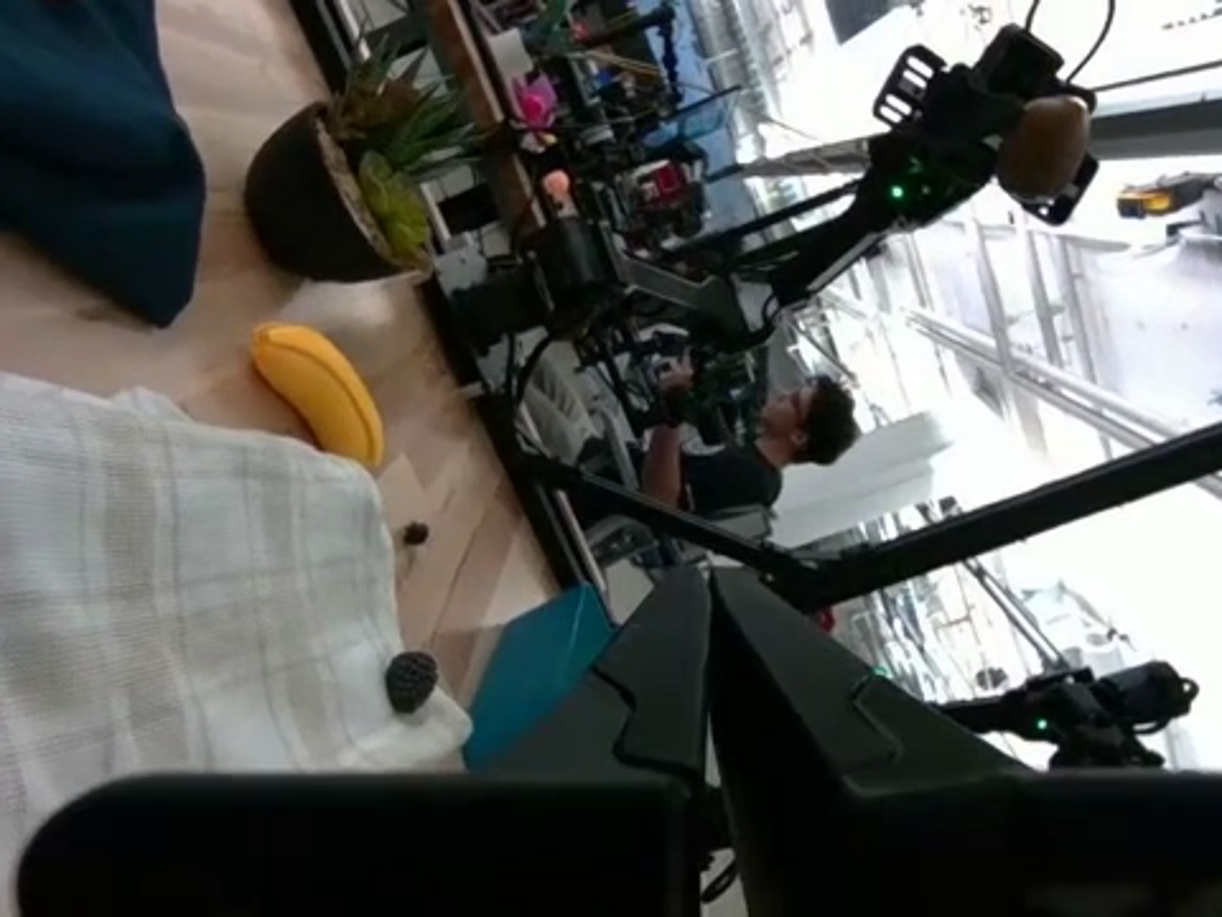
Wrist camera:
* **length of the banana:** 8.9 centimeters
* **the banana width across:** 3.5 centimeters
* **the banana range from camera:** 40.9 centimeters
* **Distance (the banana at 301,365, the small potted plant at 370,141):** 15.3 centimeters
